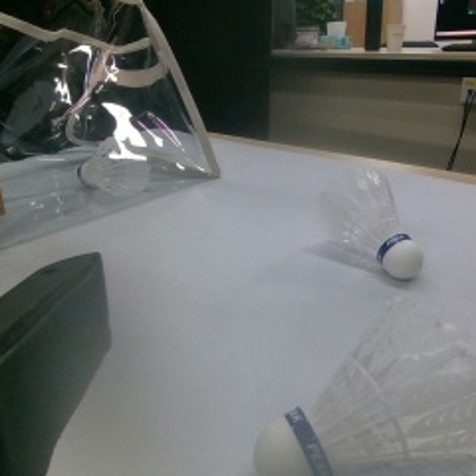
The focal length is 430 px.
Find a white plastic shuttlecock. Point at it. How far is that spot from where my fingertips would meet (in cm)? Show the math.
Where the fingertips would meet: at (310, 262), depth ≈ 11.2 cm
White plastic shuttlecock: at (357, 213), depth ≈ 29.1 cm
Ahead = object depth − fingertip depth = 29.1 − 11.2 = 17.9 cm
Right of the fingertips ≈ 4.6 cm
Down from the fingertips ≈ -2.3 cm
Total distance = √(ahead² + right² + down²) = √(17.9² + 4.6² + (-2.3)²) = 18.6 cm
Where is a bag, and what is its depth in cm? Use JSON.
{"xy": [60, 135], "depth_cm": 37.5}
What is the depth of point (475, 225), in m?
0.352
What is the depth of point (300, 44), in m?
1.859
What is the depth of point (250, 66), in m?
1.222
